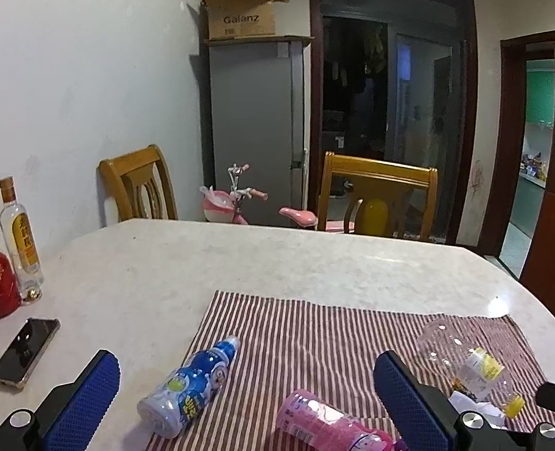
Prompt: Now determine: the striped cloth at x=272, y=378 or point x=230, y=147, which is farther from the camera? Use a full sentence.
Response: Comparing how far the striped cloth at x=272, y=378 and point x=230, y=147 are from the camera, the farther is point x=230, y=147.

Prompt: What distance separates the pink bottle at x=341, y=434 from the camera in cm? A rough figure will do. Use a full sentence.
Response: The camera sees the pink bottle at x=341, y=434 at a depth of 26 centimetres.

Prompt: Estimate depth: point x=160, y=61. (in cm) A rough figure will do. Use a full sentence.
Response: The z-distance from the camera to point x=160, y=61 is 130 centimetres.

